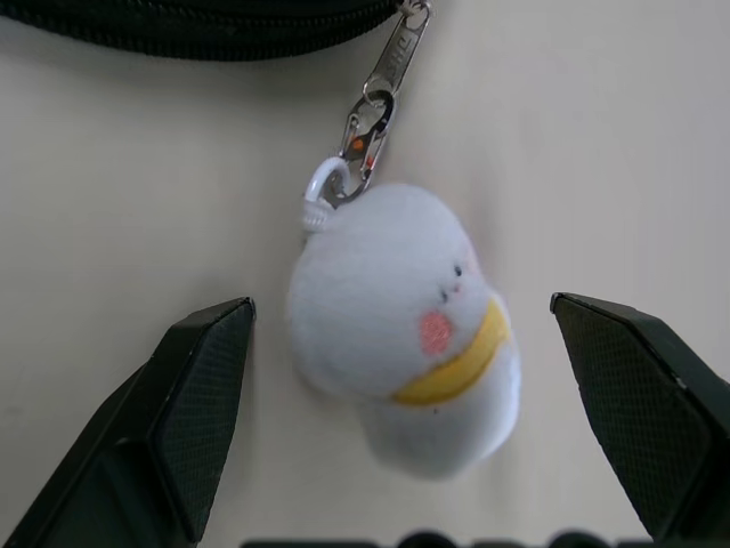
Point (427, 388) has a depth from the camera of 3.5 inches.
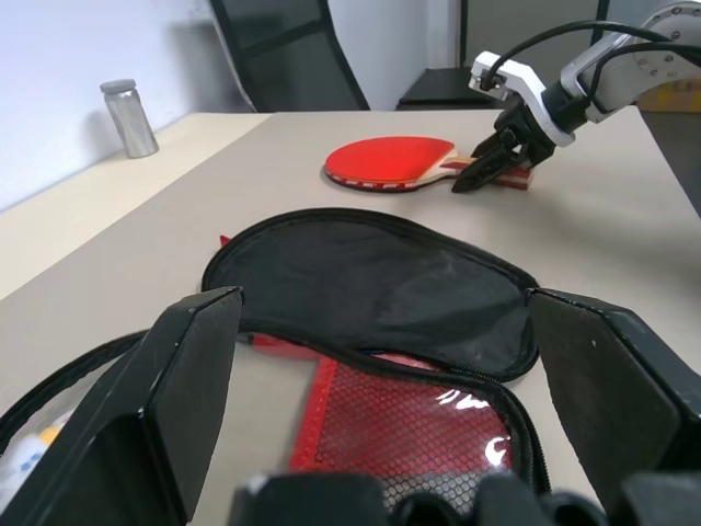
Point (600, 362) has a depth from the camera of 2.9 inches.
